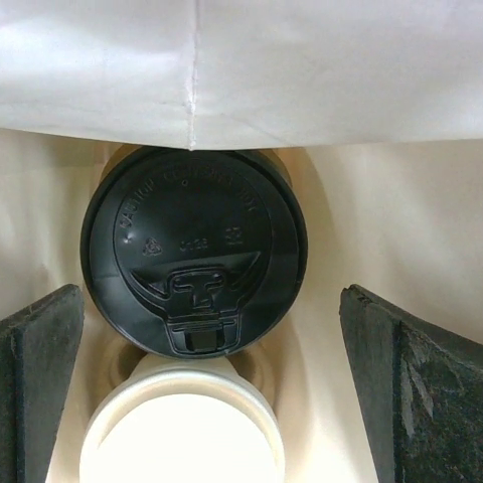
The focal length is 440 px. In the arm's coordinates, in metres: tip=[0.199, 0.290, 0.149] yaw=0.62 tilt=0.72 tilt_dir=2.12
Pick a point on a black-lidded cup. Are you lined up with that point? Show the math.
Black-lidded cup: at (194, 251)
Spot straight below the gripper: (210, 285)
Error right in the picture ≈ -0.006 m
Error up in the picture ≈ 0.013 m
Picture right, in the arm's axes = (cos(yaw), sin(yaw)) = (cos(0.62), sin(0.62)) = (0.814, 0.581)
Picture up, in the arm's axes = (-sin(yaw), cos(yaw)) = (-0.581, 0.814)
Move = error right × picture right + error up × picture up = -0.006 × (0.814, 0.581) + 0.013 × (-0.581, 0.814) = (-0.012, 0.007) m
New position = tip + move = (0.199, 0.290) + (-0.012, 0.007) = (0.187, 0.297) m
Distance to move = √((-0.012)² + 0.007²) = 0.014 m
Lined up (within 0.02 m)? 0.014 < 0.02, so yes
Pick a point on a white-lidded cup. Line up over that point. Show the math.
White-lidded cup: at (182, 427)
Spot straight below the gripper: (210, 285)
Error right in the picture ≈ -0.011 m
Error up in the picture ≈ -0.062 m
Picture right, in the arm's axes = (cos(yaw), sin(yaw)) = (cos(0.62), sin(0.62)) = (0.814, 0.581)
Picture up, in the arm's axes = (-sin(yaw), cos(yaw)) = (-0.581, 0.814)
Move = error right × picture right + error up × picture up = -0.011 × (0.814, 0.581) + (-0.062) × (-0.581, 0.814) = (0.027, -0.057) m
New position = tip + move = (0.199, 0.290) + (0.027, -0.057) = (0.226, 0.233) m
Distance to move = √(0.027² + (-0.057)²) = 0.063 m
Lined up to begin with (within 0.02 m)? 0.063 ≥ 0.02, so no
